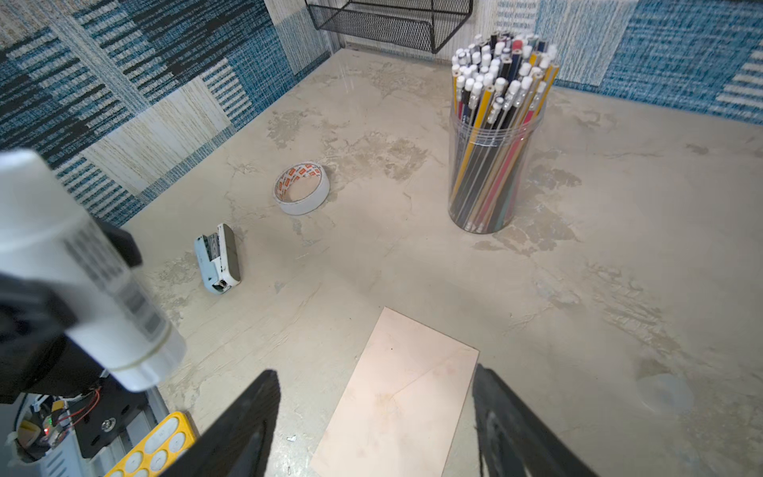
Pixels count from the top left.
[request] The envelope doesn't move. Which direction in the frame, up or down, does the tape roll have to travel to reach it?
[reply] Down.
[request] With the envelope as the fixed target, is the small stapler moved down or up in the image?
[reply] Down.
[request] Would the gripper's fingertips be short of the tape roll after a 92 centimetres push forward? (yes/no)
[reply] No.
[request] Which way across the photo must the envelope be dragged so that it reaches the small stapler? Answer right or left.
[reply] Left.
